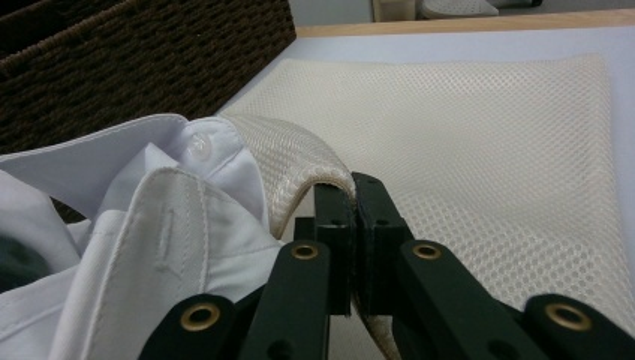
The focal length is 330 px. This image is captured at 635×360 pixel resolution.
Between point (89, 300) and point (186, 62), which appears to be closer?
point (89, 300)

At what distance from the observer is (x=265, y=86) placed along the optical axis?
1.150 feet

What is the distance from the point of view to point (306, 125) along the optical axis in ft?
0.937

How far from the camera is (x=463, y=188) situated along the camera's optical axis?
200 millimetres

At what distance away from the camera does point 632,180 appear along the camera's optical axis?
18.0cm

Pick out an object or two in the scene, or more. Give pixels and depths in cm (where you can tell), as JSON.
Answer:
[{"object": "mesh bag", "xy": [479, 150]}, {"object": "basket", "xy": [135, 68], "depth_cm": 26.8}]

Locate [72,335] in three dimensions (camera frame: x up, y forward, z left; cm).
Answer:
(-3.7, 7.7, 5.8)

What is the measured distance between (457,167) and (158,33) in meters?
0.265

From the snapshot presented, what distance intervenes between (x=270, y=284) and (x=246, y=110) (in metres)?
0.284

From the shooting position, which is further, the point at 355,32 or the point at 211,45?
the point at 355,32

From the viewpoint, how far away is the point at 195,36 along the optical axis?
30.9 cm

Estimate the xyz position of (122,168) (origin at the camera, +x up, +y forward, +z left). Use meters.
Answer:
(0.006, 0.161, 0.096)

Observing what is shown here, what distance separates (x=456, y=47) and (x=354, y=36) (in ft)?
0.435

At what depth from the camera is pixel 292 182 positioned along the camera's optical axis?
11.6 cm

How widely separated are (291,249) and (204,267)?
0.045m

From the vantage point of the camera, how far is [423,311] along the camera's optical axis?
0.060 m

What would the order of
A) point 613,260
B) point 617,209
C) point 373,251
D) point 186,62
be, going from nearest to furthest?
point 373,251, point 613,260, point 617,209, point 186,62

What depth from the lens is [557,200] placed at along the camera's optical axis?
17.9 centimetres
